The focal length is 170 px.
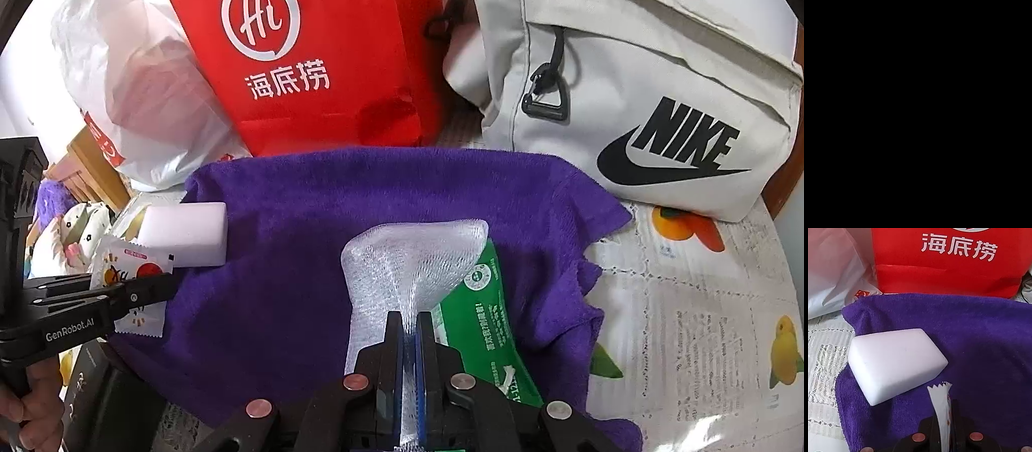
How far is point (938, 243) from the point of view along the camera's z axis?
0.596 feet

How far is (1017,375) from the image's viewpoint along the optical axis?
0.17 m

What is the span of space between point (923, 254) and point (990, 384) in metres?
0.18

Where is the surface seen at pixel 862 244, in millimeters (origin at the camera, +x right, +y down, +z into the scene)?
(-90, -143, 206)

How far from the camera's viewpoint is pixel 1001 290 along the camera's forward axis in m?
0.23

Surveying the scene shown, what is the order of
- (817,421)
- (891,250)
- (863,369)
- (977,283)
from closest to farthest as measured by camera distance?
(863,369)
(817,421)
(891,250)
(977,283)

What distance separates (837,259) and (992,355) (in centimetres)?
23.5

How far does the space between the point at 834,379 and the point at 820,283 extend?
11.8cm

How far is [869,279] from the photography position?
24.7 cm

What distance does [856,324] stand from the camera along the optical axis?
0.585 ft

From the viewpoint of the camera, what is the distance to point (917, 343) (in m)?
0.15

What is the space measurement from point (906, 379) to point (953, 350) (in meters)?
0.09

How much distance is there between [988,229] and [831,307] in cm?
22.3

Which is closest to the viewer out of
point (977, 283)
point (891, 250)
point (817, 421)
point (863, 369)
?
point (863, 369)

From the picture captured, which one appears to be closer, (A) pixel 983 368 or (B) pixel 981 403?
(B) pixel 981 403

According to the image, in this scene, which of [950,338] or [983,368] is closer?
[983,368]

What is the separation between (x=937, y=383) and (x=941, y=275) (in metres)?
0.15

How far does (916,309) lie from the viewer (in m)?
0.20

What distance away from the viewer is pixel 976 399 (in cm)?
16.0

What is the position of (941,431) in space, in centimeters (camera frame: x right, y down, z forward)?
(1.0, 4.9, 7.9)

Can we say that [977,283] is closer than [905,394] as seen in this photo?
No

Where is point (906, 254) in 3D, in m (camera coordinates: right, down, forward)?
(-0.021, -0.114, 0.200)

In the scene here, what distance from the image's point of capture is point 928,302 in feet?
0.65
